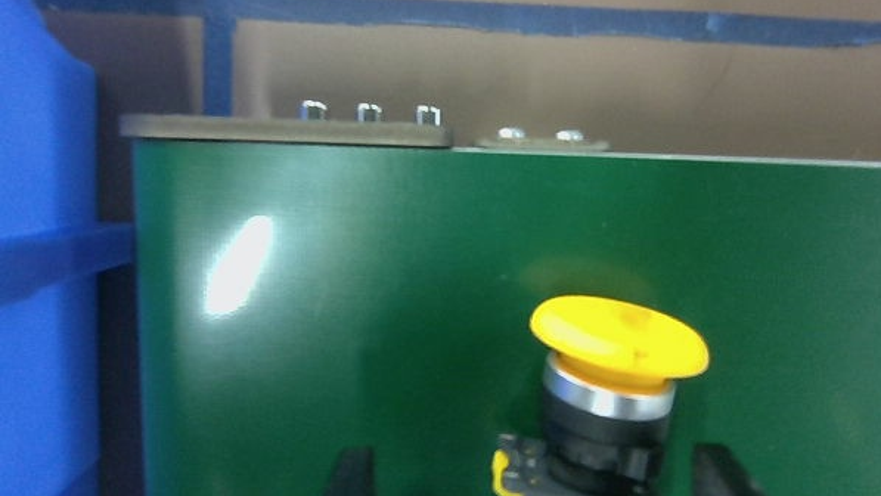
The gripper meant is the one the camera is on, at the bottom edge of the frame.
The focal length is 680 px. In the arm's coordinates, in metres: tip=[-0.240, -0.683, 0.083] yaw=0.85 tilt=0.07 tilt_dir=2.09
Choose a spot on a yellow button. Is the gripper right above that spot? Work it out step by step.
Yellow button: pixel (622, 346)
Going straight down, the gripper lands at: (529, 475)
Gap right in the picture ≈ 0.021 m
Gap up in the picture ≈ 0.032 m
Picture right, in the arm's axes = (cos(yaw), sin(yaw)) = (cos(0.85), sin(0.85)) = (0.660, 0.751)
Picture up, in the arm's axes = (-sin(yaw), cos(yaw)) = (-0.751, 0.660)
Move = gap right * picture right + gap up * picture up = 0.021 * (0.660, 0.751) + 0.032 * (-0.751, 0.660) = (-0.010, 0.037) m
Goal = tip + move = (-0.240, -0.683) + (-0.010, 0.037) = (-0.250, -0.646) m
Length of the move = sqrt((-0.010)^2 + 0.037^2) = 0.038 m
Lined up (within 0.02 m)? 0.038 >= 0.02, so no
